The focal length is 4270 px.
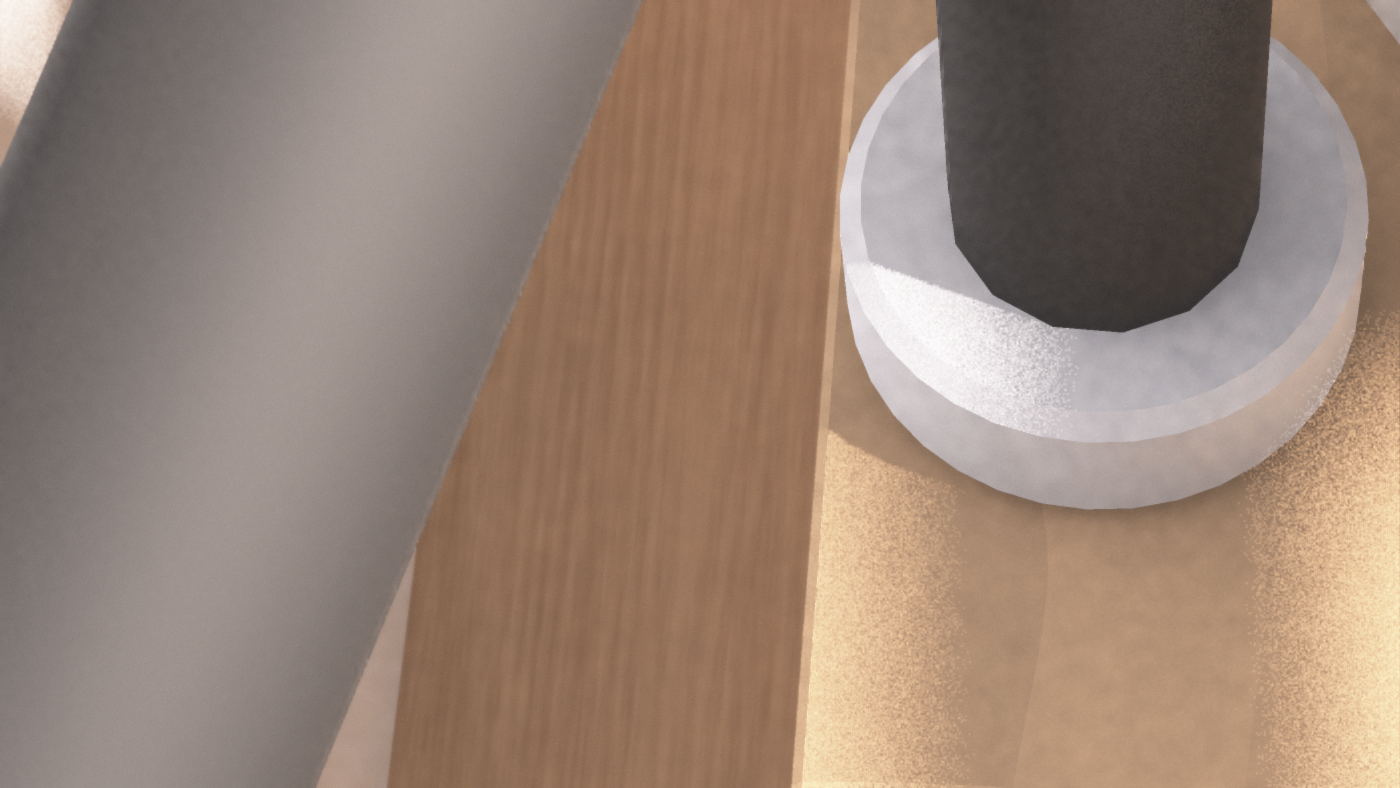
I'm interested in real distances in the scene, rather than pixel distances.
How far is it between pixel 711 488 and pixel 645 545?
3.8 cm

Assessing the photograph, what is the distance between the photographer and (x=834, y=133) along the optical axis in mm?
1893

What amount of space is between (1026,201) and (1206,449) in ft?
0.22

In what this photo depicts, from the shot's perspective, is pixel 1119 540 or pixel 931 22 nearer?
pixel 1119 540

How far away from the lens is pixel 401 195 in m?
0.43

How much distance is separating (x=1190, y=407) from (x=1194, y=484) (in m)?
0.03

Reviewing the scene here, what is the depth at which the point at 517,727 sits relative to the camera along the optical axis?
177.4 cm

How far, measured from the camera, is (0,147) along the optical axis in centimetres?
115.8

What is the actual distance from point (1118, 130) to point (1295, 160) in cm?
8.4

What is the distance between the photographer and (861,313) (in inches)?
30.44

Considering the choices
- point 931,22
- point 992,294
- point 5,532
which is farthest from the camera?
point 931,22

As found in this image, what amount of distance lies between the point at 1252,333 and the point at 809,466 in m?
1.06

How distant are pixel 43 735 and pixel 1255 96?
0.35m

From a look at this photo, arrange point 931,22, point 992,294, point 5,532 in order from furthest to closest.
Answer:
point 931,22, point 992,294, point 5,532

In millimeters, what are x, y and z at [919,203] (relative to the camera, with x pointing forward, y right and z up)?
(774, 40, 34)

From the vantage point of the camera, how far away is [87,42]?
1.443ft

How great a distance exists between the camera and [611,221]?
188.2 centimetres

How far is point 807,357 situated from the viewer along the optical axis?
184.2cm

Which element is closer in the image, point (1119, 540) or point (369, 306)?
point (369, 306)

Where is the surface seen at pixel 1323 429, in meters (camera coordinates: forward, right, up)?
(0.785, 0.115, -0.007)

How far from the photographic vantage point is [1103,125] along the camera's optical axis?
0.70 meters

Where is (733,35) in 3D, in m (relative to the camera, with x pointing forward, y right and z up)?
(1.921, 0.015, 0.161)
